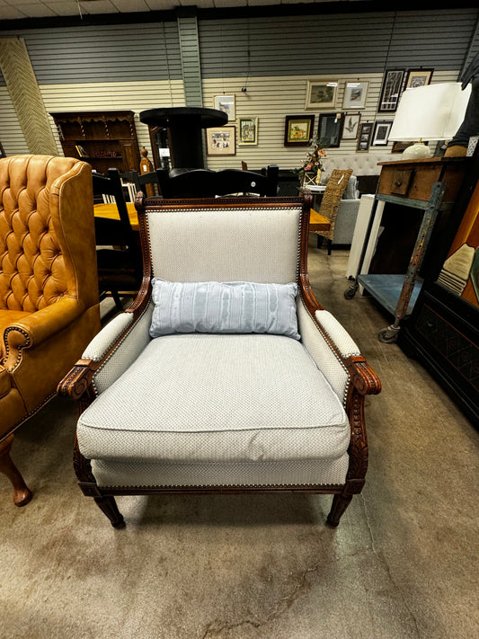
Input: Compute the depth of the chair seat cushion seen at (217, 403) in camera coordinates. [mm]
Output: About 794 mm
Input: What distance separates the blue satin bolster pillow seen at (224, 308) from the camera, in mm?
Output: About 1057 mm
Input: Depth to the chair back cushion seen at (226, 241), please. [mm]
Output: About 1107 mm
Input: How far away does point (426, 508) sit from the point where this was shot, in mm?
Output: About 996 mm
